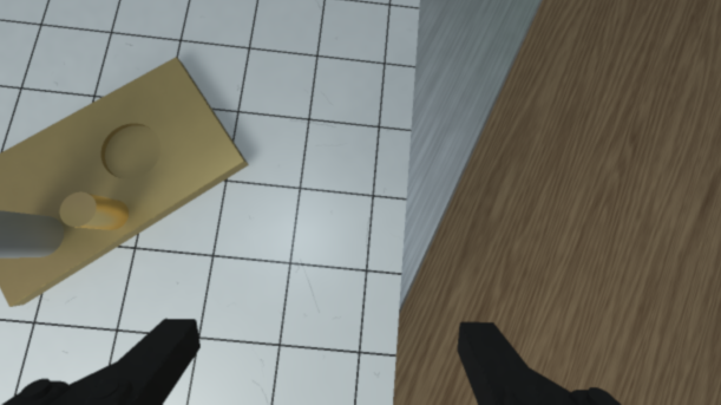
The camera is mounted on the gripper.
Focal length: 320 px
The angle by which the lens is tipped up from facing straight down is 9°.
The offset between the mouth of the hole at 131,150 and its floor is 0.3 centimeters.
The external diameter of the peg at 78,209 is 1.7 centimeters.
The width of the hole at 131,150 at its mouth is 3.3 centimeters.
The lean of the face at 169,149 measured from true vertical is 90°.
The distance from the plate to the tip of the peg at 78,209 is 2.4 centimeters.
